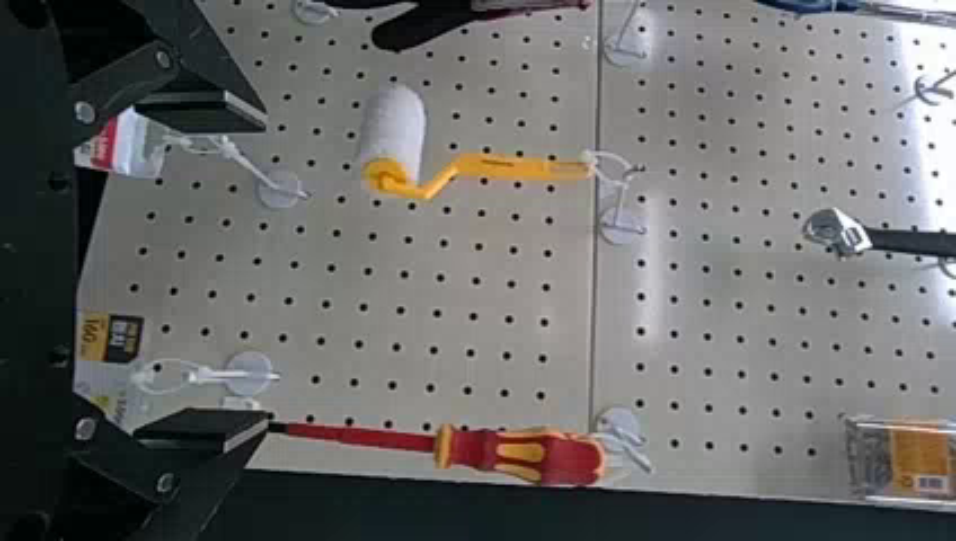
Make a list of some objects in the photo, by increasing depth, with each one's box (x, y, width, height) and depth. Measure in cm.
1. red yellow screwdriver: [271, 424, 336, 63]; 27.7 cm
2. yellow black package: [79, 313, 65, 52]; 28.9 cm
3. yellow paint roller: [358, 83, 235, 118]; 29.9 cm
4. clear plastic package: [843, 415, 113, 90]; 36.0 cm
5. white pegboard hook: [131, 352, 151, 45]; 36.1 cm
6. white pegboard hook: [591, 408, 63, 77]; 38.3 cm
7. black handled tool: [803, 207, 153, 52]; 38.6 cm
8. white pegboard hook: [165, 135, 146, 75]; 39.7 cm
9. white pegboard hook: [582, 151, 65, 95]; 41.9 cm
10. white pegboard hook: [602, 0, 45, 68]; 46.0 cm
11. white pegboard hook: [913, 70, 43, 36]; 48.2 cm

